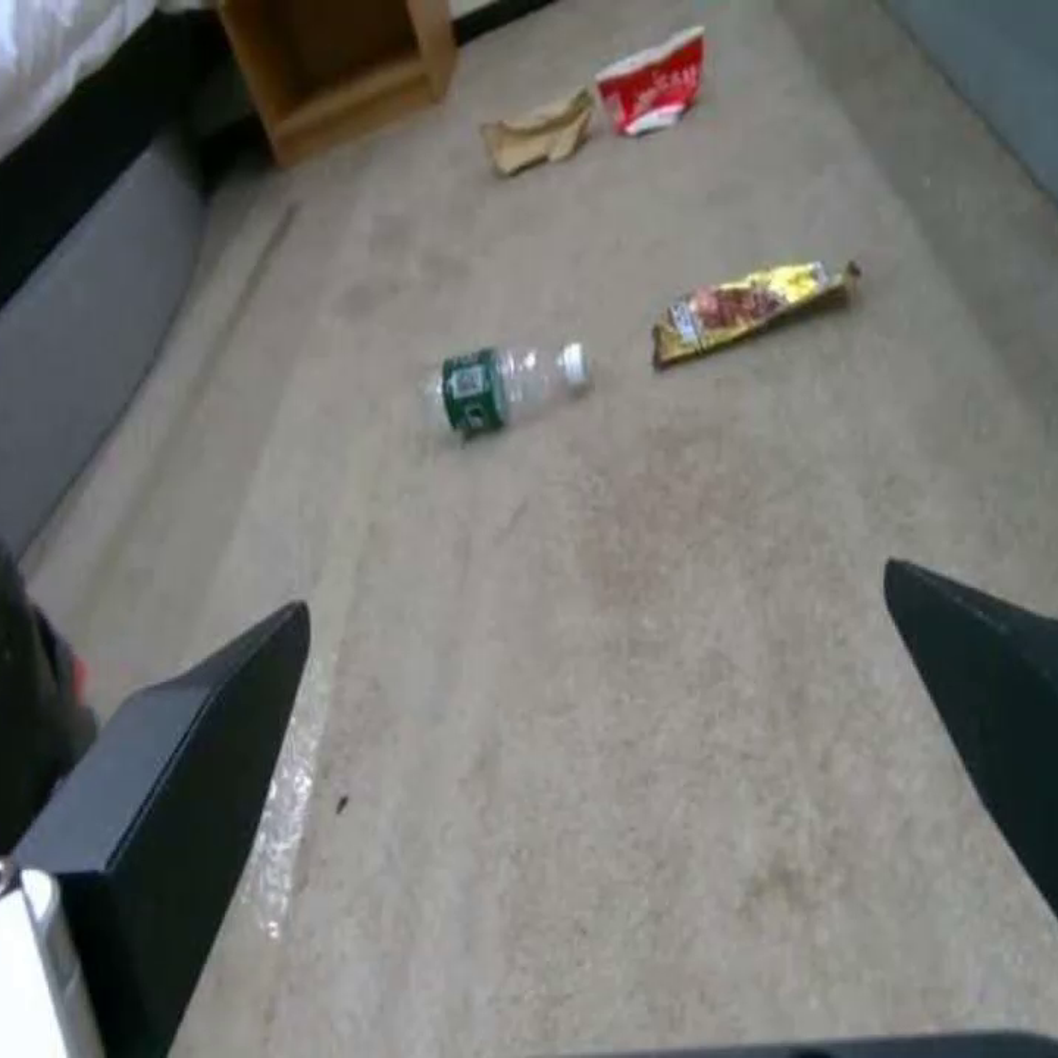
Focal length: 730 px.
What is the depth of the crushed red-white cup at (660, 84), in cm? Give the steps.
True size ≈ 14.7 cm
Opposite edges: (607, 109), (701, 67)
Size in pixels = √((701 − 607)² + (109 − 67)²) = 103 px
Depth = focal length × true size ÷ size in pixels = 730 × 14.7 ÷ 103 = 104.2 cm
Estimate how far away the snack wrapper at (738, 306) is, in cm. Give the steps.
True size ≈ 18.0 cm
Opposite edges: (654, 342), (828, 269)
Size in pixels = √((828 − 654)² + (342 − 269)²) = 189 px
Depth = focal length × true size ÷ size in pixels = 730 × 18.0 ÷ 189 = 69.5 cm
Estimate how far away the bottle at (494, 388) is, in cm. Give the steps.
True size ≈ 16.7 cm
Opposite edges: (431, 403), (585, 367)
Size in pixels = √((585 − 431)² + (403 − 367)²) = 158 px
Depth = focal length × true size ÷ size in pixels = 730 × 16.7 ÷ 158 = 77.2 cm
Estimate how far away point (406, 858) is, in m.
0.502
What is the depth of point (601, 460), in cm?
69.0
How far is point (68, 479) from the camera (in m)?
1.027
